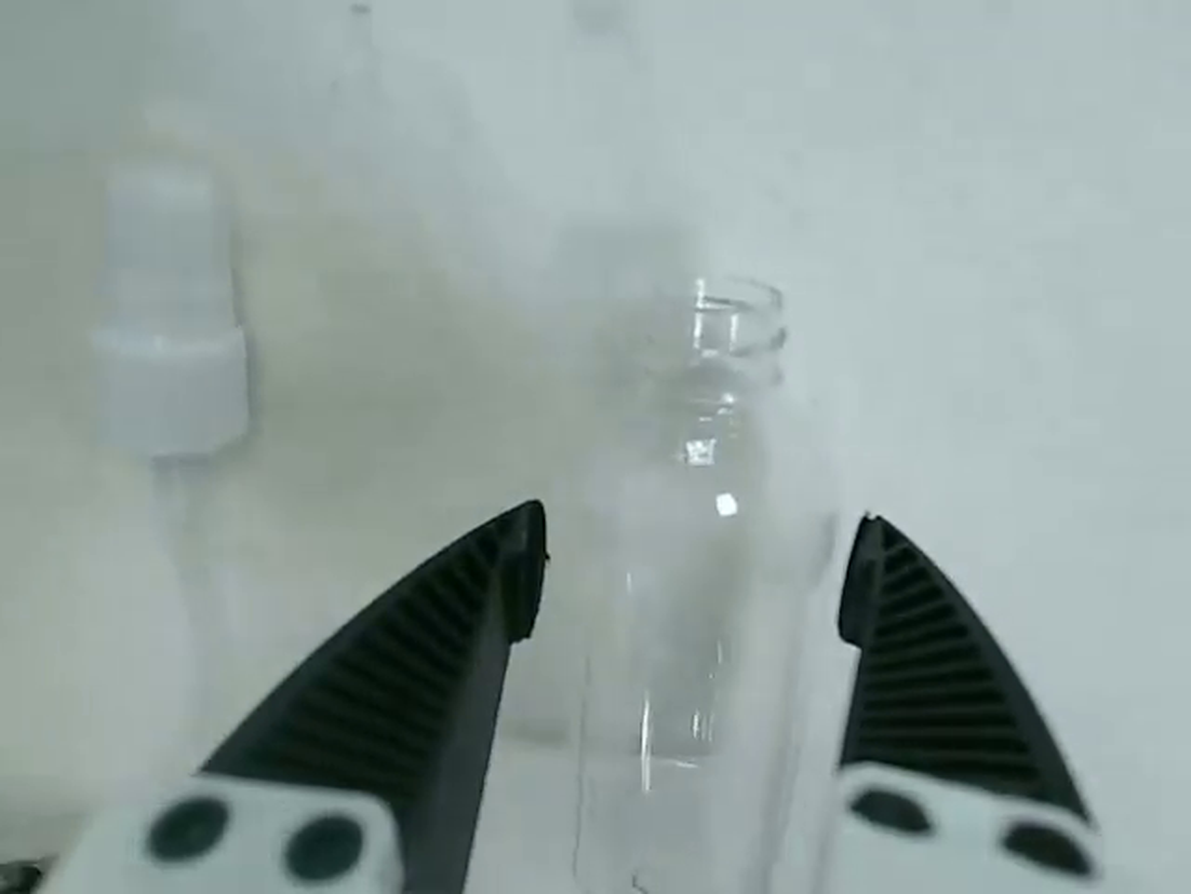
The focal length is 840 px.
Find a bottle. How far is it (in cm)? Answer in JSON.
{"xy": [689, 744], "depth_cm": 17.4}
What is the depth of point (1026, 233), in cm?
13.3
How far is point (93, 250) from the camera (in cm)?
13.6
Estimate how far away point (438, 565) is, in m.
0.118
